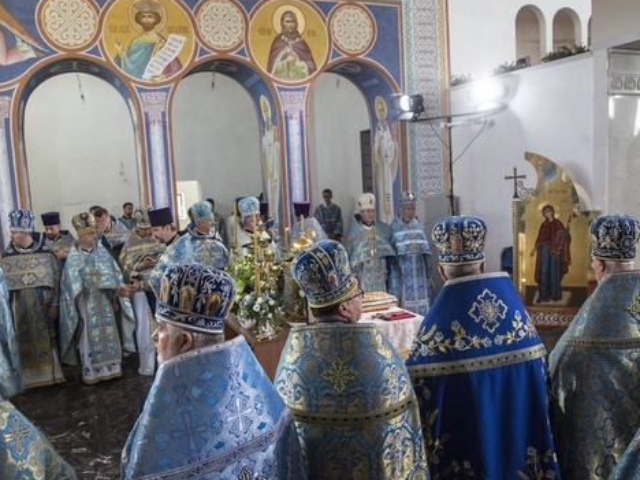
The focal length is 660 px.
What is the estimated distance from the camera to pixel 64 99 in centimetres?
1469

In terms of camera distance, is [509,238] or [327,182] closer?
[509,238]

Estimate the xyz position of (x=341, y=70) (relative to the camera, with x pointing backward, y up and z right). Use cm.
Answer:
(-1161, 295, 37)

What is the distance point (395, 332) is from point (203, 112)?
11.8m

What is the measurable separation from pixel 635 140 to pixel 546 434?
21.5ft

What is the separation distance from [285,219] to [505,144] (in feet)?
12.1

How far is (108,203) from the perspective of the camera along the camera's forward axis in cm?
1499

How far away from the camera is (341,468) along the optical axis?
2.27 metres

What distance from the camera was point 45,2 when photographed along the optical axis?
362 inches

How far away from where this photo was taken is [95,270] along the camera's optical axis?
24.3 ft

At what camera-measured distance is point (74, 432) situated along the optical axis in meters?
5.85

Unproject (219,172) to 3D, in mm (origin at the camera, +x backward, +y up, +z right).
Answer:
(-15839, 1599, -2409)

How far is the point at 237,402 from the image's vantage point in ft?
6.45

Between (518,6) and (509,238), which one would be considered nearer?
(509,238)

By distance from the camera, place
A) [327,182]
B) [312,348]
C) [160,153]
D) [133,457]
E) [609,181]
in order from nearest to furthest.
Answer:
[133,457] → [312,348] → [609,181] → [160,153] → [327,182]

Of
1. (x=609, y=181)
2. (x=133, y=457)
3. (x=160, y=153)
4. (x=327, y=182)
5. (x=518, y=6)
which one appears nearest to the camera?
(x=133, y=457)

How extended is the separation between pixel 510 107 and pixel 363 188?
5.52 metres

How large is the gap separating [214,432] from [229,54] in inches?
357

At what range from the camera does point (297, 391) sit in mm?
2323

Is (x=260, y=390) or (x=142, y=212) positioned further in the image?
(x=142, y=212)

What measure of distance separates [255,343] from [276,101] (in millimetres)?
6399

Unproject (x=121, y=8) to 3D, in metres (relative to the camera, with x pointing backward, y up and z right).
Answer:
(-9.57, 3.31, -2.85)

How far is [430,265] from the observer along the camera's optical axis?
9.95 metres
